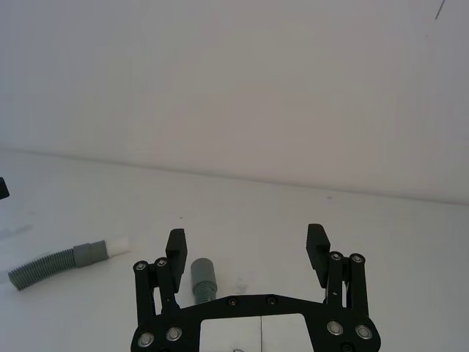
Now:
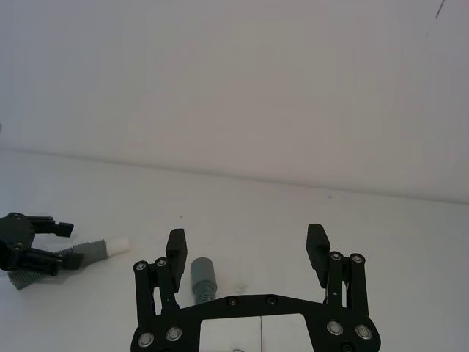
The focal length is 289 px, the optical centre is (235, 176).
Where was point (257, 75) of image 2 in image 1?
[257, 75]
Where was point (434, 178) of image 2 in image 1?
[435, 178]
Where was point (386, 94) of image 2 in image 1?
[386, 94]
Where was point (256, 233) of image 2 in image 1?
[257, 233]
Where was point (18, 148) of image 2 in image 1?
[19, 149]
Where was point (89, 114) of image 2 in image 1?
[89, 115]
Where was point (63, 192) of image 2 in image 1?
[64, 193]
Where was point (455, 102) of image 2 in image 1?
[455, 102]
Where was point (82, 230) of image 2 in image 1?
[83, 231]
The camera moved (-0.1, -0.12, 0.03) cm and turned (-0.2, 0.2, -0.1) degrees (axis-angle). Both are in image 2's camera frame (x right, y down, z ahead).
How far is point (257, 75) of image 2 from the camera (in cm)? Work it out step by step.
In image 1: (257, 75)
Lens distortion: small
With the camera's turn undone = (257, 75) rotated by (0.2, -0.2, 0.1) degrees = (256, 74)
Shift in x = 256 - 257 = -1 px, too small to triangulate
Estimated depth ≈ 50.7 cm
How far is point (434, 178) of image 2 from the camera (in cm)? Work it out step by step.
In image 1: (435, 178)
Lens distortion: small
With the camera's turn undone = (435, 178) rotated by (0.2, -0.2, 0.1) degrees = (434, 177)
Shift in y = 177 - 178 = -1 px, too small to triangulate
Estimated depth ≈ 53.8 cm
